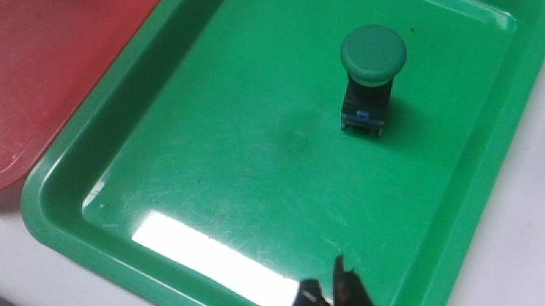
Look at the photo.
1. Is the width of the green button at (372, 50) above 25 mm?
Yep
